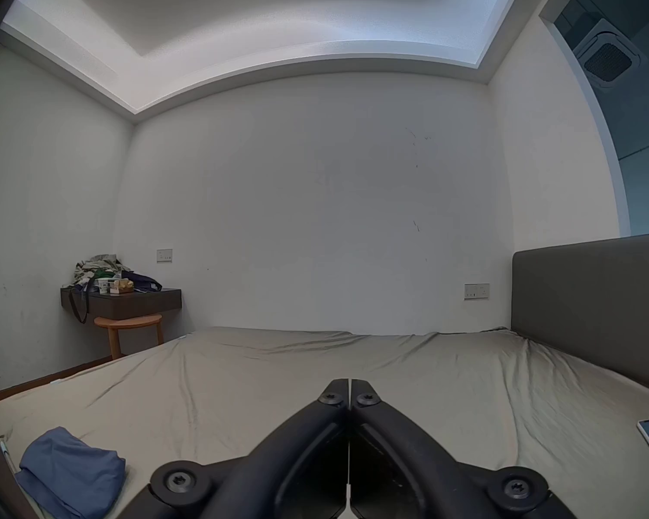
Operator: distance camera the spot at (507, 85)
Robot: I'd say 108.7 cm.
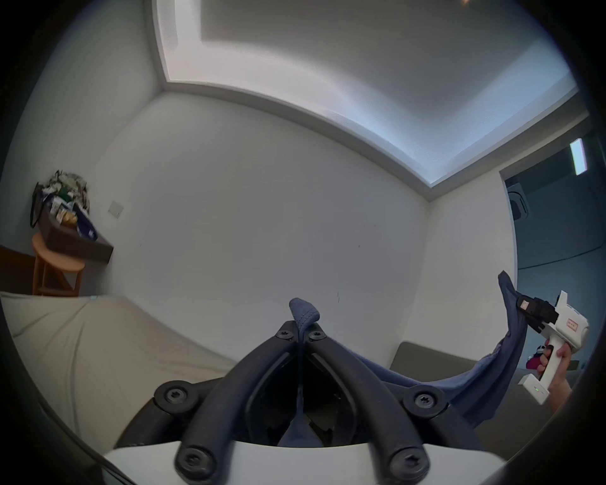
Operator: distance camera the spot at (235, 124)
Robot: I'd say 123.1 cm.
